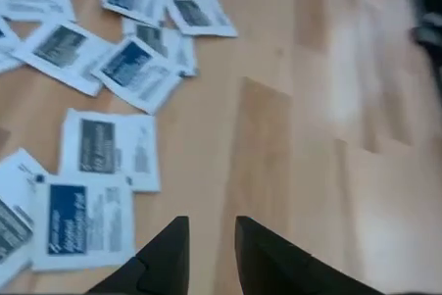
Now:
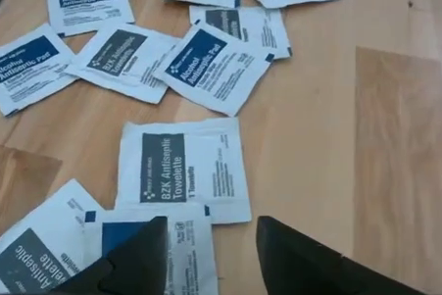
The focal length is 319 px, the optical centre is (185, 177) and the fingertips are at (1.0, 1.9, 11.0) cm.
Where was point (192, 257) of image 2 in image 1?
[117, 212]
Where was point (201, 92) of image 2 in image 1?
[129, 92]
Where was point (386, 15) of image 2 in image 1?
[264, 56]
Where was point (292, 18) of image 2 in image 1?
[200, 45]
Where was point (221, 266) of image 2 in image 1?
[137, 219]
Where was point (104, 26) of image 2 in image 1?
[48, 20]
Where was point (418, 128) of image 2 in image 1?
[272, 139]
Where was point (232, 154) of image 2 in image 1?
[149, 143]
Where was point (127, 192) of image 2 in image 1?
[68, 163]
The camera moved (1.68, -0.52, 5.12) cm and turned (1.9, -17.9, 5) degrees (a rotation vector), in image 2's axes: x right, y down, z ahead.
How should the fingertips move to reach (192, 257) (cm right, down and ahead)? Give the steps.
Same point in image 1: (117, 212)
Lens distortion: small
Without the rotation = (117, 212) rotated by (-1.9, 17.9, -5) degrees = (221, 224)
Parallax in y = 224 - 257 = -33 px
Pixels from centre = 224 - 177 = 47 px
Depth = (focal length * move down - pixels from centre * move ahead) / parallax = (319 * (-0.52) - 47 * 5.12) / (-33) = (-165.88 - 240.64) / (-33) = -406.52 / (-33) = 12.3 cm
Right of the camera = (x - centre x) * depth / focal length = (192 - 185) * 12.3 / 319 = 0.3 cm
Down from the camera = (y - centre y) * depth / focal length = (257 - 177) * 12.3 / 319 = 3.1 cm
From the fingertips = (right, down, depth) - fingertips = (0.3, 3.1, 12.3) - (1.0, 1.9, 11.0) = (-0.7, 1.2, 1.3) cm
Would the fingertips close on that exact spot? maybe
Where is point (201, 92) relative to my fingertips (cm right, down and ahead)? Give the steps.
Same point in image 1: (129, 92)
Lens distortion: small
Without the rotation = (129, 92) rotated by (-1.9, 17.9, -5) degrees = (223, 105)
Parallax in x = 223 - 201 = 22 px
Pixels from centre = 223 - 185 = 38 px
Depth = (focal length * move right - pixels from centre * move ahead) / parallax = (319 * 1.68 - 38 * 5.12) / 22 = (535.92 - 194.56) / 22 = 341.36 / 22 = 15.5 cm
Right of the camera = (x - centre x) * depth / focal length = (201 - 185) * 15.5 / 319 = 0.8 cm
Down from the camera = (y - centre y) * depth / focal length = (92 - 177) * 15.5 / 319 = -4.1 cm
From the fingertips = (right, down, depth) - fingertips = (0.8, -4.1, 15.5) - (1.0, 1.9, 11.0) = (-0.2, -6.0, 4.5) cm
Would the fingertips close on that exact spot? no
